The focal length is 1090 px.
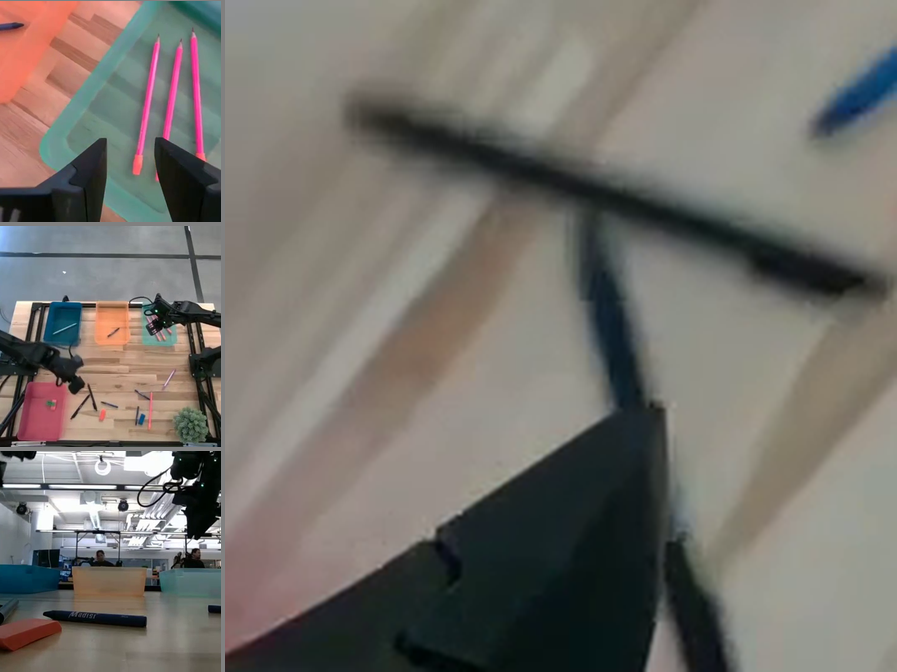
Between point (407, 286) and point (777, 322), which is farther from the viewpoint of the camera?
point (777, 322)

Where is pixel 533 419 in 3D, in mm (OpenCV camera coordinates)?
(-5, 20, 267)

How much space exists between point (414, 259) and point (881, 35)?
0.14m

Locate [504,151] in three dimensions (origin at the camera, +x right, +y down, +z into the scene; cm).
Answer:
(-1.2, -4.1, 24.9)

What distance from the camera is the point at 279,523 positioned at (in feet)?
0.83

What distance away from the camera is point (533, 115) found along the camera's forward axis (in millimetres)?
253

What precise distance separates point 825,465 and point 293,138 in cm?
16.0

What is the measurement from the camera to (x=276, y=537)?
253 millimetres

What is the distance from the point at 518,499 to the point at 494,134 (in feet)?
0.57

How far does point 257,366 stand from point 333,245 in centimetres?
2.9

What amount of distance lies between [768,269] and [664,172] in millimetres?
38

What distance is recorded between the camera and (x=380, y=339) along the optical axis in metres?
0.25

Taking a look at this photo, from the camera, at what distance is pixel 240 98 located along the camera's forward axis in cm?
23.4

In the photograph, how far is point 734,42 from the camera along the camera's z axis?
0.869ft

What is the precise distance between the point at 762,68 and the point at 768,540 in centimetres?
12.6

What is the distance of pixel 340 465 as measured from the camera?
254mm

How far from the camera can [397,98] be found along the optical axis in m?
0.24

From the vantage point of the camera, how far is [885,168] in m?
0.28

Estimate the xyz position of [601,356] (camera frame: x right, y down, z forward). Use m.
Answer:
(0.011, 0.005, 0.268)
